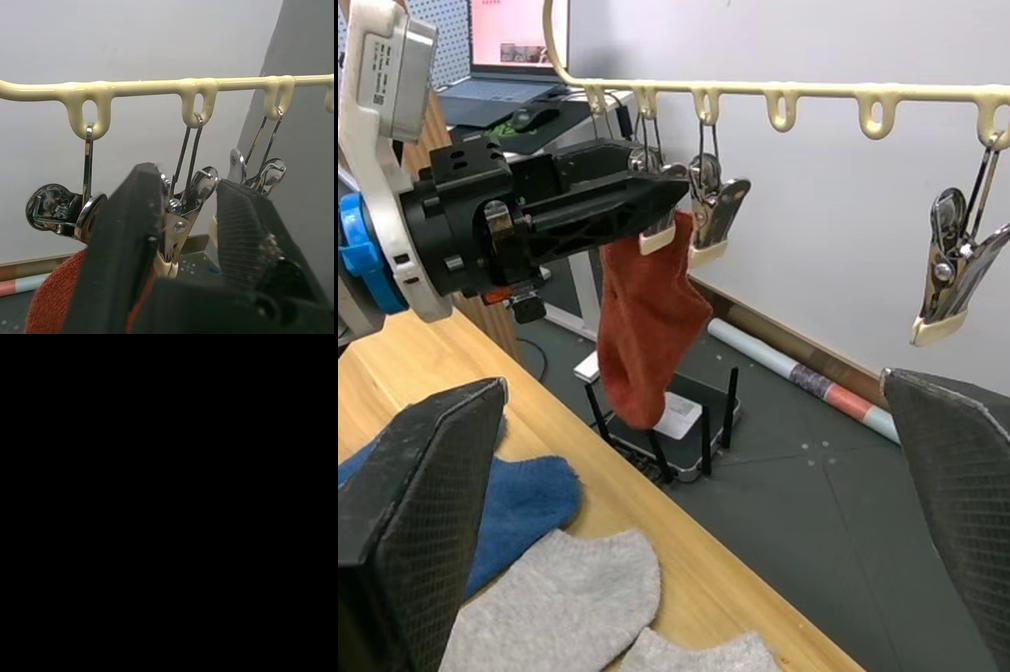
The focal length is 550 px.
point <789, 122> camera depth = 7 inches
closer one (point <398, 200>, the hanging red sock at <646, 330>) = point <398, 200>
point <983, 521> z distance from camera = 3 inches
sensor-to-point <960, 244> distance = 7 inches
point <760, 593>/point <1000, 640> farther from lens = point <760, 593>
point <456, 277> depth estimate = 8 inches
